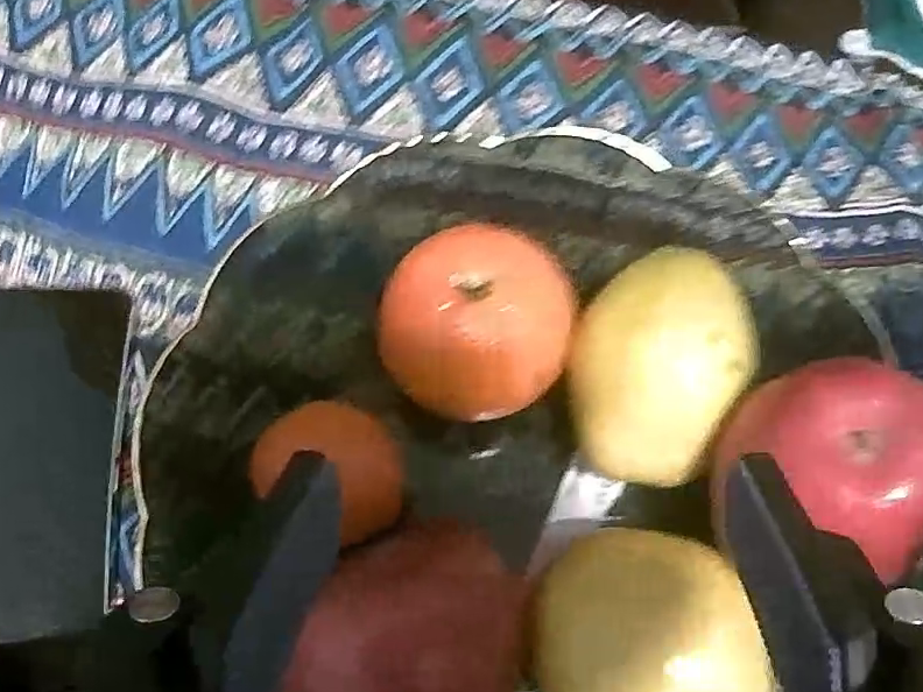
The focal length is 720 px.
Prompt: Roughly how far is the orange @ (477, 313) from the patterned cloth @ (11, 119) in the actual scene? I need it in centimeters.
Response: Approximately 23.8 cm

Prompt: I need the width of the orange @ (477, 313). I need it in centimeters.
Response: Approximately 6.0 cm

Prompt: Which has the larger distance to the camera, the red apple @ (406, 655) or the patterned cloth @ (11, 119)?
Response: The patterned cloth

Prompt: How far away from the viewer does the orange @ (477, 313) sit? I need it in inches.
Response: Approximately 8.4 in

